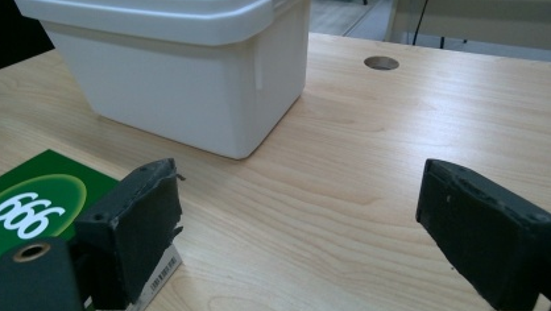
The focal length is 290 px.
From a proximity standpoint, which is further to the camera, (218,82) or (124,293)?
(218,82)

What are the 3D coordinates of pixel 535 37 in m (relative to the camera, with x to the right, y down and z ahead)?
(1.039, -0.471, 1.143)

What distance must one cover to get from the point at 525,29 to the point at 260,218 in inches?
58.27

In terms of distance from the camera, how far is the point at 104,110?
1.047 ft

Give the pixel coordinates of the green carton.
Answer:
[42,203]

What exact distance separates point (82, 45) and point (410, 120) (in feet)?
1.084

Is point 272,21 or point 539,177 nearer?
point 272,21

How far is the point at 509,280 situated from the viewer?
0.061 m

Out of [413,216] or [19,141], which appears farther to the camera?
[19,141]

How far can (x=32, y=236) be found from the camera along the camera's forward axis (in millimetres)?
128

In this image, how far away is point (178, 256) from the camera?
0.196 metres

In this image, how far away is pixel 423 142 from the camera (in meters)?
0.281

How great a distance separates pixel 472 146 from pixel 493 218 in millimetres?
253

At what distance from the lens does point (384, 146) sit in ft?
0.916

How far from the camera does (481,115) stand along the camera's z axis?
31.2 cm

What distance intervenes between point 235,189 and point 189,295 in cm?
9.2

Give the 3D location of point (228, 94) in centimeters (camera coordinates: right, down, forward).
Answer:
(-3.6, -4.7, 21.9)

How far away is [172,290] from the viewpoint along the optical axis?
0.183 metres
